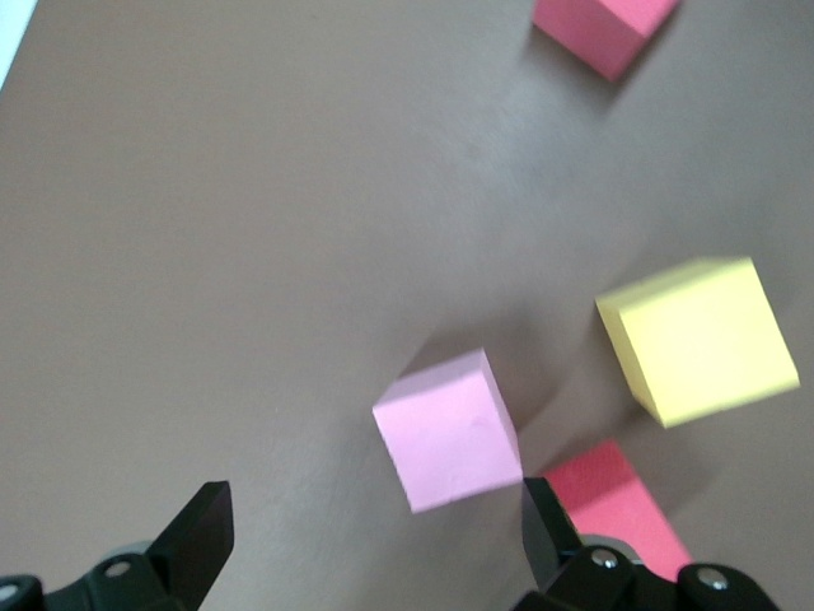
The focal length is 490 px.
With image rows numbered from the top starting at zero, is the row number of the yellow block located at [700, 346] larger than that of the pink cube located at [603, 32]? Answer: yes
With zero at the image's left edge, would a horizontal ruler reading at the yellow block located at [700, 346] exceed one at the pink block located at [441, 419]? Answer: yes
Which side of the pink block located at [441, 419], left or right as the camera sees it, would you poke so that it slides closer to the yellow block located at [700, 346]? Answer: left
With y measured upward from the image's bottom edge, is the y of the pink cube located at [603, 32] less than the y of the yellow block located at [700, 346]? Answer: no
